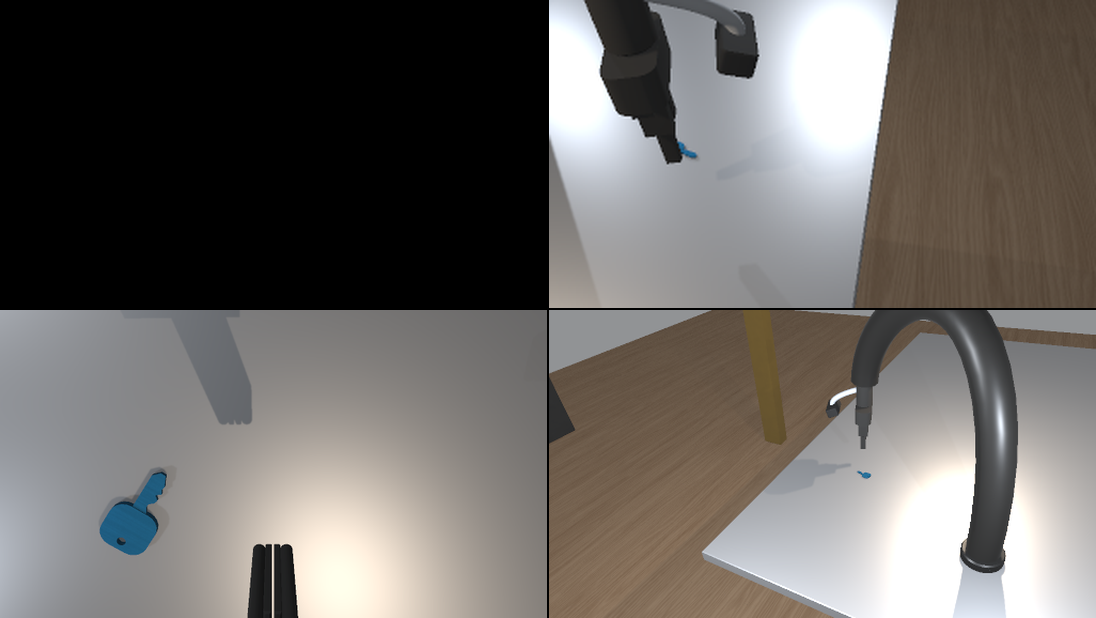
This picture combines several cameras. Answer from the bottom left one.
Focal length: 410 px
Quick check: fingertips to the key, along the approach axis, how far? 47 mm
How far to the left or right of where the gripper is pointing is the key? Left: 61 mm
